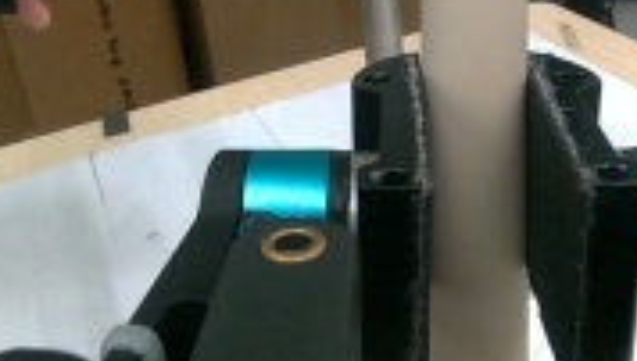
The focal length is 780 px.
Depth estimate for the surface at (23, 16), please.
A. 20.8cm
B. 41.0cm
B.

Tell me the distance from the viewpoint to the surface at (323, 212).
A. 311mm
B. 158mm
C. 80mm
C.

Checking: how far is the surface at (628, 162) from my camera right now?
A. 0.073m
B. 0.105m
A.

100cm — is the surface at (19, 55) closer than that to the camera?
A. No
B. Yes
A.

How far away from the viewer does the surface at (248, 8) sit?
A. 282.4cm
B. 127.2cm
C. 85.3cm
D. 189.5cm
D.

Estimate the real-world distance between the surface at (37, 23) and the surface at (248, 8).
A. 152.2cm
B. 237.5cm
A.

